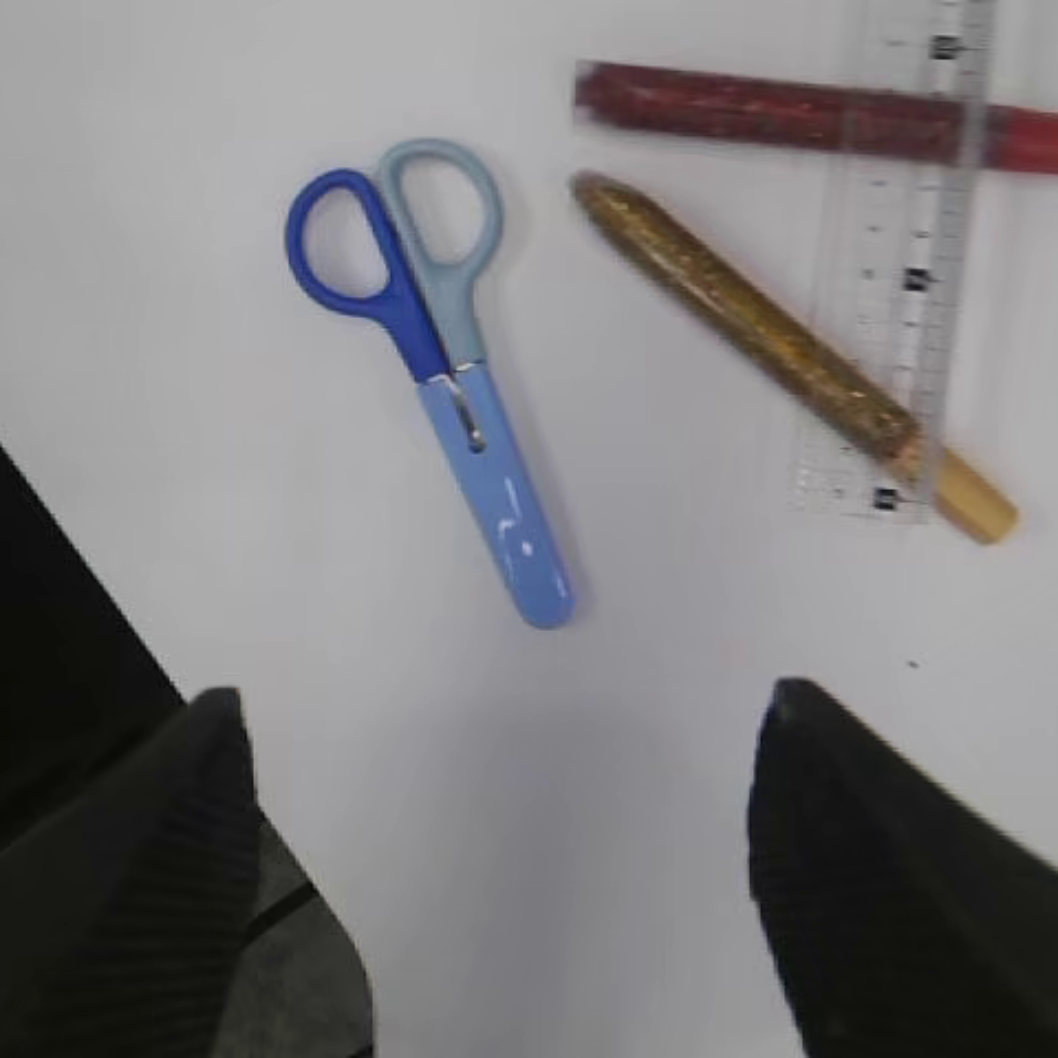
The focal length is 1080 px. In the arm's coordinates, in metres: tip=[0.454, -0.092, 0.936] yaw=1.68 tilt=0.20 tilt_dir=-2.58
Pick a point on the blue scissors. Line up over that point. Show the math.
Blue scissors: pixel (437, 373)
Going straight down, the gripper lands at: (541, 440)
Error right in the picture ≈ -0.025 m
Error up in the picture ≈ 0.018 m
Picture right, in the arm's axes = (cos(yaw), sin(yaw)) = (cos(1.68), sin(1.68)) = (-0.109, 0.994)
Picture up, in the arm's axes = (-sin(yaw), cos(yaw)) = (-0.994, -0.109)
Move = error right × picture right + error up × picture up = -0.025 × (-0.109, 0.994) + 0.018 × (-0.994, -0.109) = (-0.015, -0.027) m
New position = tip + move = (0.454, -0.092) + (-0.015, -0.027) = (0.439, -0.119) m
Distance to move = √((-0.015)² + (-0.027)²) = 0.031 m
Lined up already (within 0.02 m)? 0.031 ≥ 0.02, so no
